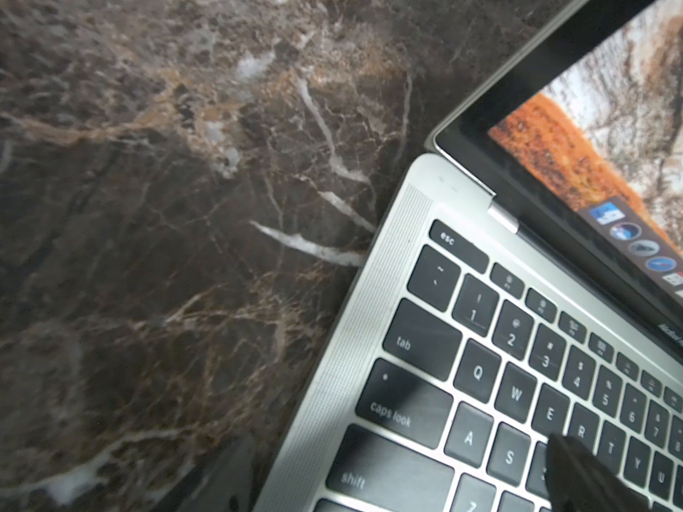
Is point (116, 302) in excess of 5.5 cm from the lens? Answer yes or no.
Yes

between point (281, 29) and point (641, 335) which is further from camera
Point (641, 335)

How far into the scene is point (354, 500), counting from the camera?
10.4 cm

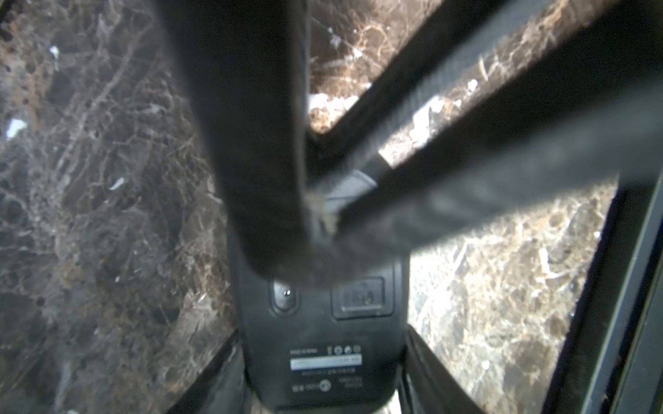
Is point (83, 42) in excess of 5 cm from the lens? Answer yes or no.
Yes

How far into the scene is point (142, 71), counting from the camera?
9.1 cm

